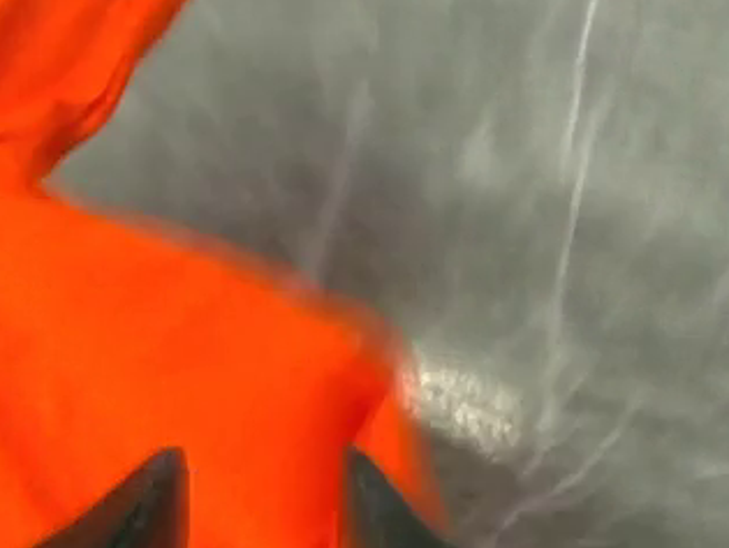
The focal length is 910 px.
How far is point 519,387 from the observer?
1.278 feet

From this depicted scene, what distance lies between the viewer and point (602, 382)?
1.249 feet

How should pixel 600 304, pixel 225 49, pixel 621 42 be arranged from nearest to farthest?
1. pixel 600 304
2. pixel 621 42
3. pixel 225 49

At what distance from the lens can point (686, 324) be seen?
0.378 meters

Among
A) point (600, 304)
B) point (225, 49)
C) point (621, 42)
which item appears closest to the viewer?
point (600, 304)

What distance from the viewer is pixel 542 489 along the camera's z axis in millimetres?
376

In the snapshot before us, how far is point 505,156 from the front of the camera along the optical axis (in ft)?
1.371

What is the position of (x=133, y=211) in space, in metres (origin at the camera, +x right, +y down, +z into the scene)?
(-0.120, -0.032, 0.466)

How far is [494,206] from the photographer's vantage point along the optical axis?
413mm

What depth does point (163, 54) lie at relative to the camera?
484 millimetres

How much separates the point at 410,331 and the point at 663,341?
0.105 meters

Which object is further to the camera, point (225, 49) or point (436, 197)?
point (225, 49)

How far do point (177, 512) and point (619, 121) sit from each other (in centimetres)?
32.9

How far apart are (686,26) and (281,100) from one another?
18.6cm

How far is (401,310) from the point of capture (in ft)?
1.353

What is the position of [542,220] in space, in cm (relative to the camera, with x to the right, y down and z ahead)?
(7.6, -2.2, 40.5)

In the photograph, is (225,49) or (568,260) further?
(225,49)

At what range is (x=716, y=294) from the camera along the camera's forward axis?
0.378 m

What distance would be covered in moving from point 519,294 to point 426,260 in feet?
0.146

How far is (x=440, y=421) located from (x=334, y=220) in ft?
0.354

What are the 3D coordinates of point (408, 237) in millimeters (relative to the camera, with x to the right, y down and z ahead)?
(19, -16, 420)

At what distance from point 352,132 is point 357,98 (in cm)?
1.8
